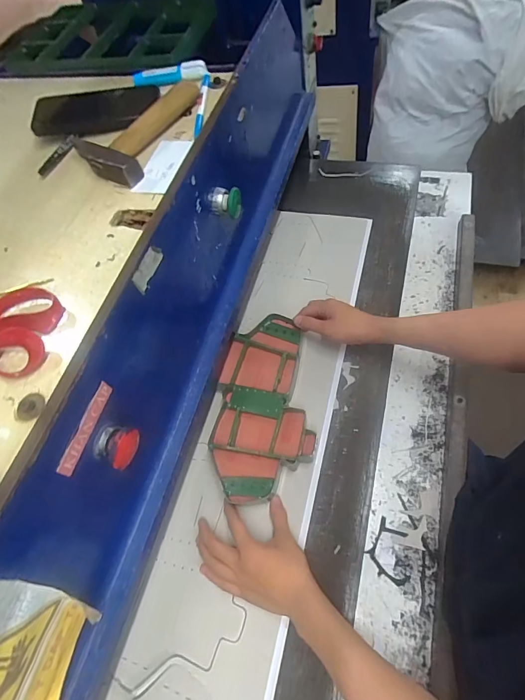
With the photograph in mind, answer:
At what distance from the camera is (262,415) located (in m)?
0.595

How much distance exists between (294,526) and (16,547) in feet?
1.035

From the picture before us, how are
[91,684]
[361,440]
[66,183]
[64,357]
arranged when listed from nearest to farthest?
[64,357] → [91,684] → [66,183] → [361,440]

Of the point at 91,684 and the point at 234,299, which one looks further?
the point at 234,299

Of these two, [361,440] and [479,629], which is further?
[361,440]

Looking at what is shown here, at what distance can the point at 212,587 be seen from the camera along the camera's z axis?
0.503 metres

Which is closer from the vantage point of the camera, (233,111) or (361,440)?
(233,111)

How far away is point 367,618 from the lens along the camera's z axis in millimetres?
491

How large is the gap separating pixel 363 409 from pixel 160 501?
32.5 cm

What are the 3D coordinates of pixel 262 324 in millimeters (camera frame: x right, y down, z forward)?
(0, -43, 661)

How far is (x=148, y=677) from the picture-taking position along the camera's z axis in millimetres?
465

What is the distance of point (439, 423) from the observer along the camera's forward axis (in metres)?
0.595

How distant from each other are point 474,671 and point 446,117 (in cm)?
143.2

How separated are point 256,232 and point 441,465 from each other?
45.0 cm

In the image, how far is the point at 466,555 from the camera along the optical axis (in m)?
0.412

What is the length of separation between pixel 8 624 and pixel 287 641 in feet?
1.041

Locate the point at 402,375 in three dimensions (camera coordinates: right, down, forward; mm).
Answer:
(231, 42, 644)

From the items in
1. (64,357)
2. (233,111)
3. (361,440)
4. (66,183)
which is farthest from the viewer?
(361,440)

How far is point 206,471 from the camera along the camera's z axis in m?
0.584

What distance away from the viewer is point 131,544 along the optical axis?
42.6 cm

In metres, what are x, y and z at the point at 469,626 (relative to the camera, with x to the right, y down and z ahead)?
(0.194, 0.260, 0.365)

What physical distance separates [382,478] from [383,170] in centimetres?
66.2

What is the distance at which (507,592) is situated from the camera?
301 millimetres
